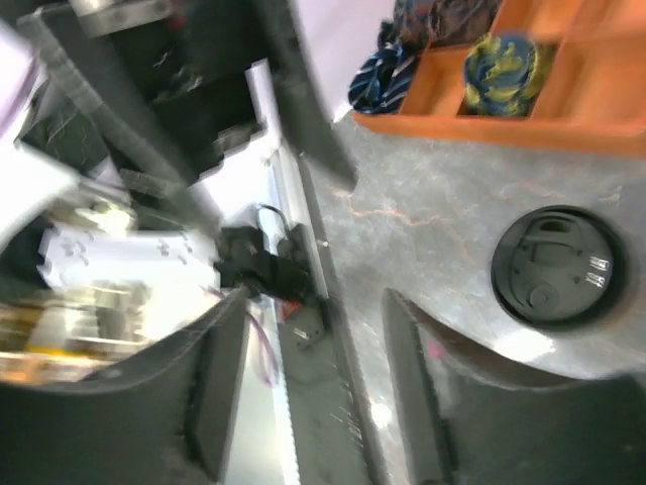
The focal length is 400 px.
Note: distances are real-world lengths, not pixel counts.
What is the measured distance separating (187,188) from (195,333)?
93mm

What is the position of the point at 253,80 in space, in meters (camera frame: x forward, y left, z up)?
(0.233, 0.040, 0.097)

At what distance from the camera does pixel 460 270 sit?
1.389ft

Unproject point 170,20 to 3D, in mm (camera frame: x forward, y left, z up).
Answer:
(193, 75, 110)

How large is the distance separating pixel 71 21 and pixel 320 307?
44.7cm

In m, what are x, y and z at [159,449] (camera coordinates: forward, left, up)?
(0.068, 0.028, -0.036)

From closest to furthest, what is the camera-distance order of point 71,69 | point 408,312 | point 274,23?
1. point 408,312
2. point 71,69
3. point 274,23

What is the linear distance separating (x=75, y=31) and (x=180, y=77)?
0.053 m

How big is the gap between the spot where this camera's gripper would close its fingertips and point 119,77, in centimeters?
13.3

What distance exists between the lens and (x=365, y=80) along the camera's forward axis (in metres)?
0.523

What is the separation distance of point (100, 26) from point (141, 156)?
0.060 m

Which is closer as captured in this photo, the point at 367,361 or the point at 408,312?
the point at 408,312

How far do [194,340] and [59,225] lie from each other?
46.1 cm

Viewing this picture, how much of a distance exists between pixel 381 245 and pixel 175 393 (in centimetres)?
45.7

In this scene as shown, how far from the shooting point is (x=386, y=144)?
1.852 feet

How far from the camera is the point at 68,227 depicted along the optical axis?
46.4 centimetres

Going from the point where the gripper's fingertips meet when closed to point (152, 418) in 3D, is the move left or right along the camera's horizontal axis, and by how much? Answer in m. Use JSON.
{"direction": "left", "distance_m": 0.026}

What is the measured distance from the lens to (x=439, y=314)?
426 mm

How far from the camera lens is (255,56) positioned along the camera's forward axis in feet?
0.723

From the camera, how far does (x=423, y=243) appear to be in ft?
1.538

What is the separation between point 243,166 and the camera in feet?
2.692

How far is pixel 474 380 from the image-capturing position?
69 millimetres

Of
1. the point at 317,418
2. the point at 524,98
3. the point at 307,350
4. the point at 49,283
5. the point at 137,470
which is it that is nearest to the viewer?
the point at 137,470

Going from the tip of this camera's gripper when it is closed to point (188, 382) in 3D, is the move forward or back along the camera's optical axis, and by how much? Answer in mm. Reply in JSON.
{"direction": "back", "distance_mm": 67}

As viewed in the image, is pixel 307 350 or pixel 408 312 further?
pixel 307 350

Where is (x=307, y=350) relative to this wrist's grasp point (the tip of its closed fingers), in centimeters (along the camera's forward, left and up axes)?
(40.6, 1.8, -12.9)

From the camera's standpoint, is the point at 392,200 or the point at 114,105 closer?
the point at 114,105
